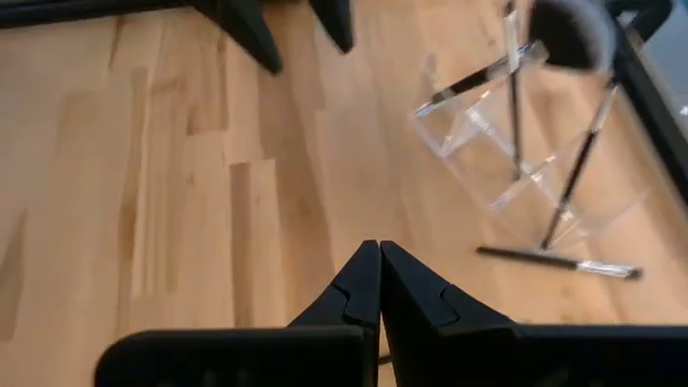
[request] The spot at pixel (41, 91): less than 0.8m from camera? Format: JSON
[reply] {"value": true}
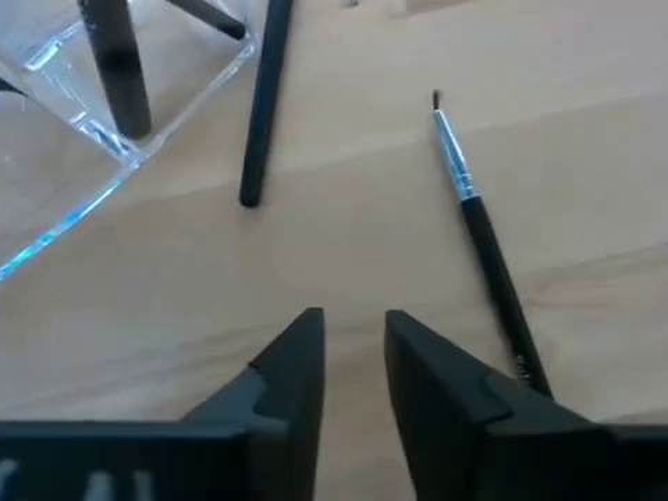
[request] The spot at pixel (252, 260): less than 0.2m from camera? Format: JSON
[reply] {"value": true}
